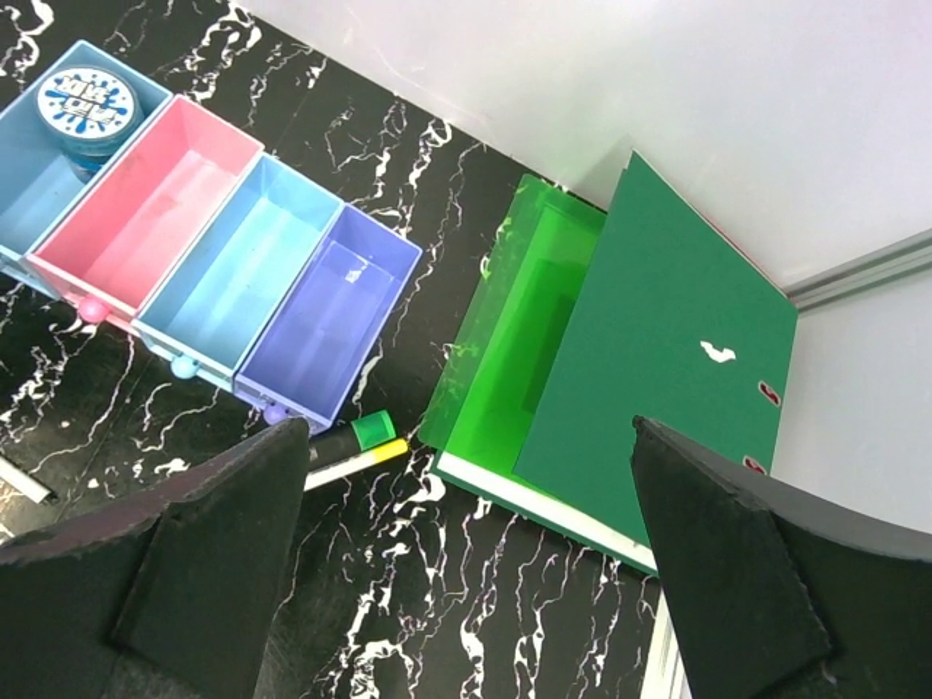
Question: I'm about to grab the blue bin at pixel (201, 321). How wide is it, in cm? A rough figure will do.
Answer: It measures about 9 cm.

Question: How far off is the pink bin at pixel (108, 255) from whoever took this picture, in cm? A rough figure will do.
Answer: Its depth is about 45 cm.

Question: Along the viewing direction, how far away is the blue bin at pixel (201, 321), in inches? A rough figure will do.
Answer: Roughly 18 in.

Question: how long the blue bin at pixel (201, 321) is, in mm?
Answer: About 180 mm, I think.

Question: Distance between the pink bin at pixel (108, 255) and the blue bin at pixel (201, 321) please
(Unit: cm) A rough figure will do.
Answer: Roughly 9 cm.

